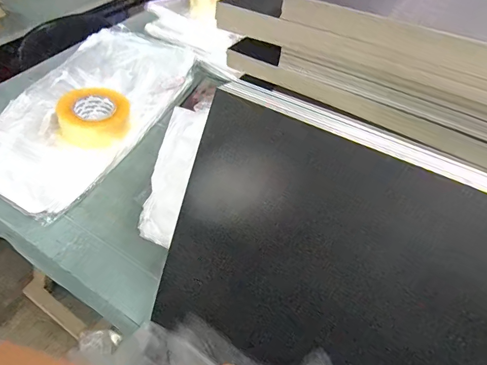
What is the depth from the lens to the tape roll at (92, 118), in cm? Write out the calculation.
Opposite edges: (56, 118), (129, 118)
Real size parallel to the image plane ≈ 14.0 cm
Size in the image = 129 − 56 = 73 px
Focal length ≈ 360 px
Distance = focal length × real size ÷ size in the image = 360 × 14.0 ÷ 73 = 69.0 cm
